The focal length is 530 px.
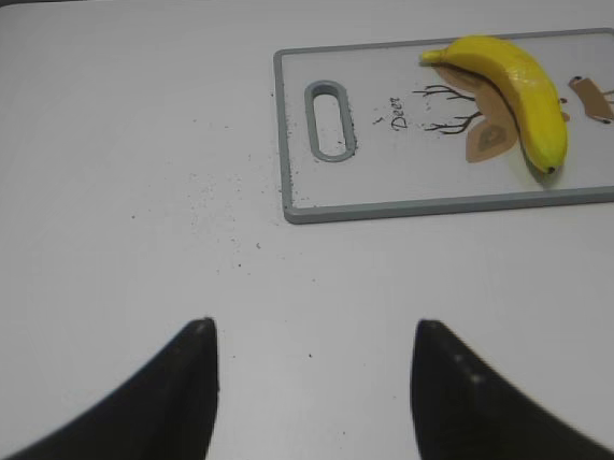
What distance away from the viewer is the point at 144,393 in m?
0.085

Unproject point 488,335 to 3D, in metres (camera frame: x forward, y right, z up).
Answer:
(0.351, 0.119, -0.070)

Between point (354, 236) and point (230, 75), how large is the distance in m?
0.238

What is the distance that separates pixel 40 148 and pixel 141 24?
8.21 inches

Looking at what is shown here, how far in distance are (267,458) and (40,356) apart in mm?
170

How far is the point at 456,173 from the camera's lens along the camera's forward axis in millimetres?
434

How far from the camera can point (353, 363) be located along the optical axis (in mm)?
344

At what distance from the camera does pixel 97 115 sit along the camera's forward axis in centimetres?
51.0

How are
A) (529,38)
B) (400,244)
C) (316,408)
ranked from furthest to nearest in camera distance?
(529,38) → (400,244) → (316,408)

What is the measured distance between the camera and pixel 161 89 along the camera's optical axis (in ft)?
1.739

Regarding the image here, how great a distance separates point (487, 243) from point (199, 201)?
0.230m

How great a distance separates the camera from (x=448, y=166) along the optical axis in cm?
44.0

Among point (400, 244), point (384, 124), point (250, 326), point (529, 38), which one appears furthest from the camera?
point (529, 38)

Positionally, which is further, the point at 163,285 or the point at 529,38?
the point at 529,38

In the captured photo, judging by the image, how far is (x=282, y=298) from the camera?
14.83 inches

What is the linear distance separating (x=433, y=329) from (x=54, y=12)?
0.680 metres

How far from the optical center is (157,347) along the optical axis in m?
0.358

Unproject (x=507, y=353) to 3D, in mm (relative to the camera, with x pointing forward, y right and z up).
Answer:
(343, 128, -79)

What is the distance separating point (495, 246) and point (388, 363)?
0.124 meters

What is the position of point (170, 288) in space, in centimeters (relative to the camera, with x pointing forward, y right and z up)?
(38.7, -10.0, -4.3)

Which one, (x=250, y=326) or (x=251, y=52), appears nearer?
(x=250, y=326)

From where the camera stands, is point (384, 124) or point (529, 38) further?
point (529, 38)

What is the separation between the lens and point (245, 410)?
1.084 ft
